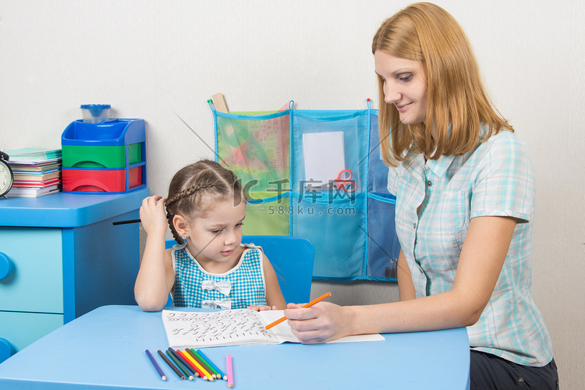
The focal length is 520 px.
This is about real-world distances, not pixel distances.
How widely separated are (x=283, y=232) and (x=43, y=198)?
0.72 m

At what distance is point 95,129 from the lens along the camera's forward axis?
5.28ft

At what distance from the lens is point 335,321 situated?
853 millimetres

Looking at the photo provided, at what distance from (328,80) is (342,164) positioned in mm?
263

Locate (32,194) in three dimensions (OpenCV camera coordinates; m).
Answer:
(-0.75, 0.00, 1.50)

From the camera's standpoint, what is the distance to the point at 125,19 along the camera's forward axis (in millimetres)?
1691

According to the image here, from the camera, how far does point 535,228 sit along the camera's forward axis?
1568 mm

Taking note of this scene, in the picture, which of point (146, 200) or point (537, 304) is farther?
point (537, 304)

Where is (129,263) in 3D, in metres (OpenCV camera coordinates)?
(-0.52, 0.22, 1.66)

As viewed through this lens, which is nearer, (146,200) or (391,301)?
(146,200)

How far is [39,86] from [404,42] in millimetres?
1289

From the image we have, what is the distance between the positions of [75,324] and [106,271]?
0.58 m

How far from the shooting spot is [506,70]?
151cm

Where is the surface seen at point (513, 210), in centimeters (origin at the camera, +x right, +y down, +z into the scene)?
(41, 3, 96)

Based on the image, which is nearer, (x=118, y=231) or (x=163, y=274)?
(x=163, y=274)

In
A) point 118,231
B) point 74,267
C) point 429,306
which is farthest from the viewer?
point 118,231

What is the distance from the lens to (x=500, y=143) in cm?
103

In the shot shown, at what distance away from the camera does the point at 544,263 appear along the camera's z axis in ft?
5.18

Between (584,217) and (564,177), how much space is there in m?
0.13

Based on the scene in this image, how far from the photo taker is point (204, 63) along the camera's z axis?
167cm

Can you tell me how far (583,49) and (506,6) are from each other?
0.25 metres

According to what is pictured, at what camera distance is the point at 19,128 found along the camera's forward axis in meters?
1.79

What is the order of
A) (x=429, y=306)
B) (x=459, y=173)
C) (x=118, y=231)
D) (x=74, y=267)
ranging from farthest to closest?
(x=118, y=231) → (x=74, y=267) → (x=459, y=173) → (x=429, y=306)
